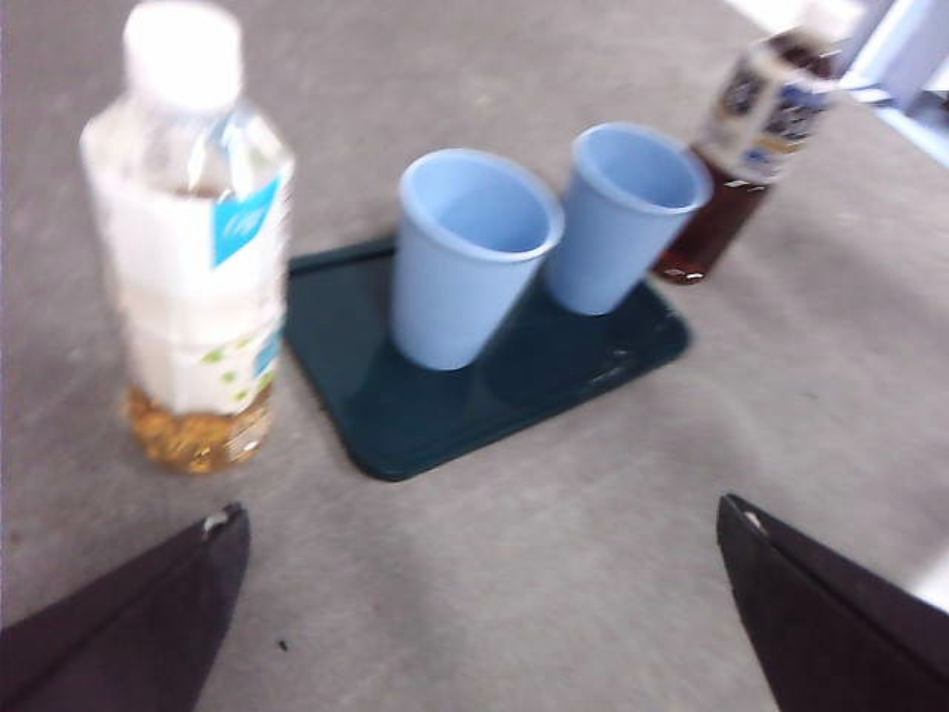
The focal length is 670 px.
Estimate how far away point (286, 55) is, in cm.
57.9
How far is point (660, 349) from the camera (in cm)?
47.7
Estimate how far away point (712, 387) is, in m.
0.472
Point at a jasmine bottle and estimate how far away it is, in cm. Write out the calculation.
Position in the image: (186, 254)
Edges: (103, 250), (289, 218)
Apparent size = sqrt((289 - 103)^2 + (250 - 218)^2) = 189 px
Real size ≈ 6.2 cm
Depth = focal length * real size / apparent size = 670 * 6.2 / 189 = 22.0 cm
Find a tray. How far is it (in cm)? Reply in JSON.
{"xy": [429, 429], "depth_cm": 38.0}
